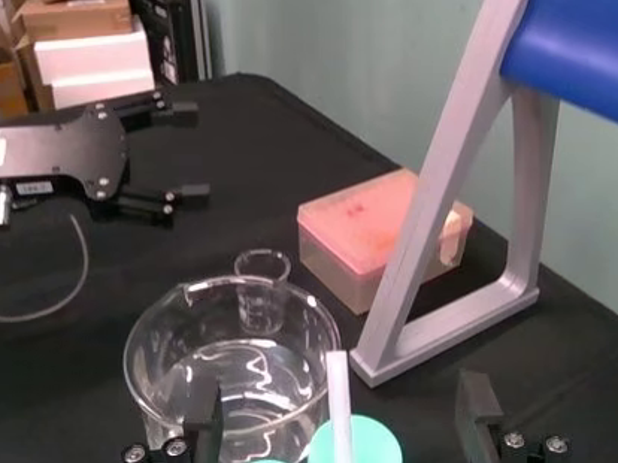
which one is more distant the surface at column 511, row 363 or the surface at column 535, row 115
The surface at column 511, row 363
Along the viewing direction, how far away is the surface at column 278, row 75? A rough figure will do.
1.41 m
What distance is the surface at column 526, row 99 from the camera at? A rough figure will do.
0.34 m
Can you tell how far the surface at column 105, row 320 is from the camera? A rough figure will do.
0.44 m
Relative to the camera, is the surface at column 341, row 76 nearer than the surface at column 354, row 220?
No
